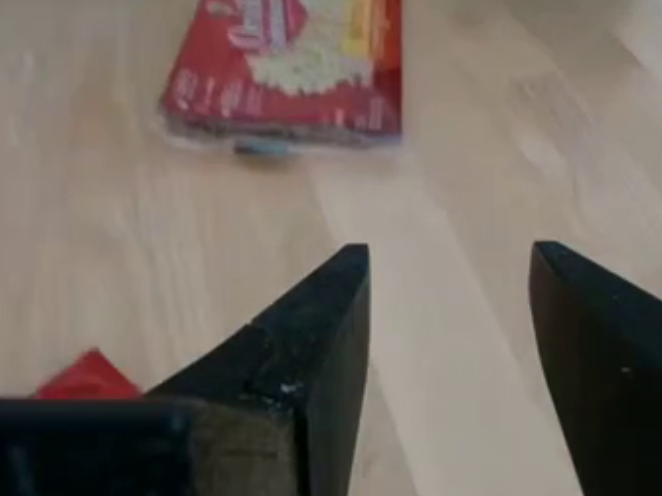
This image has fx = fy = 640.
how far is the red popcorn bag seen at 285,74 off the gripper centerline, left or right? left by 5.7 cm
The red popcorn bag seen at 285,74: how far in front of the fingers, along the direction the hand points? 19.2 cm
